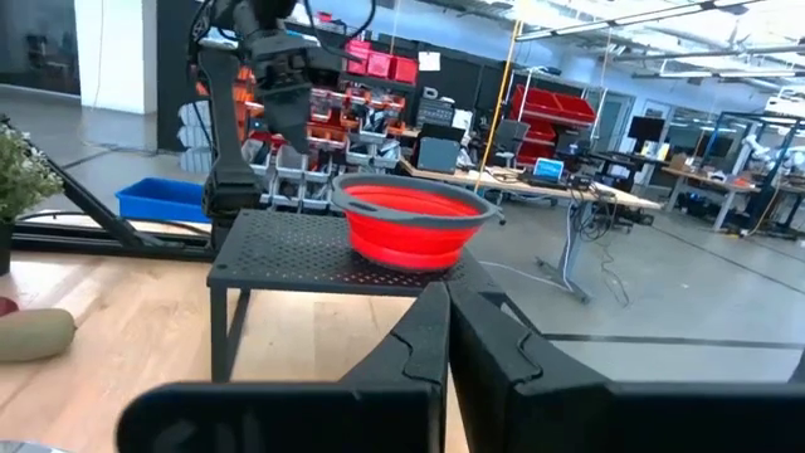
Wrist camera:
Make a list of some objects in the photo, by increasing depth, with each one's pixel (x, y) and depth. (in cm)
- red collapsible colander: [395, 222]; 40.8 cm
- olive green cylindrical object: [37, 334]; 41.9 cm
- black metal mesh stand: [263, 249]; 47.1 cm
- office desk: [142, 325]; 51.7 cm
- green potted plant: [27, 179]; 52.1 cm
- red storage bin: [379, 66]; 228.0 cm
- red storage bin: [403, 69]; 232.3 cm
- blue plastic bin: [150, 198]; 247.1 cm
- laptop: [547, 173]; 284.8 cm
- office desk: [560, 273]; 329.5 cm
- black monitor: [643, 128]; 529.6 cm
- red storage bin: [576, 108]; 535.7 cm
- red storage bin: [540, 132]; 535.8 cm
- office desk: [682, 176]; 560.1 cm

